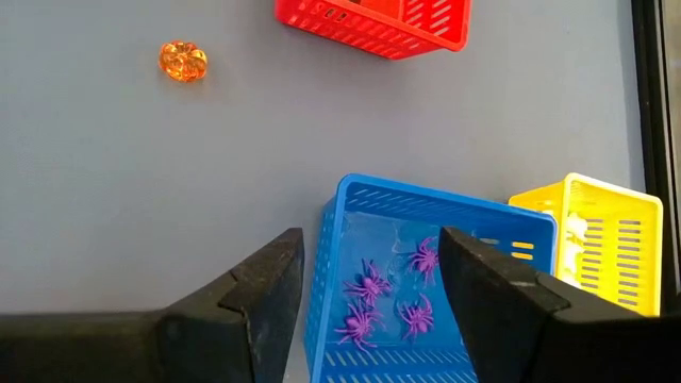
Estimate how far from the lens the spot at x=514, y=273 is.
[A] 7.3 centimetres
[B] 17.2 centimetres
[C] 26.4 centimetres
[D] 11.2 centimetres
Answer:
A
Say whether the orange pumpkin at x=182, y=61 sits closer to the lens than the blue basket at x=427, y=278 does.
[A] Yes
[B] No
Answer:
A
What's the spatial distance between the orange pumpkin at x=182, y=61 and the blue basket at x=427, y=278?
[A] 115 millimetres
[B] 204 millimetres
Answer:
B
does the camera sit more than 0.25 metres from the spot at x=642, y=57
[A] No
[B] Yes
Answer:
B
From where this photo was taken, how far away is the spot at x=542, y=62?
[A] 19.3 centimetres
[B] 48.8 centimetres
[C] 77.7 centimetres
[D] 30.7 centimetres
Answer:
D
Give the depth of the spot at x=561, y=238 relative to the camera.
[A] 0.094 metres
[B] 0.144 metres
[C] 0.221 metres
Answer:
C
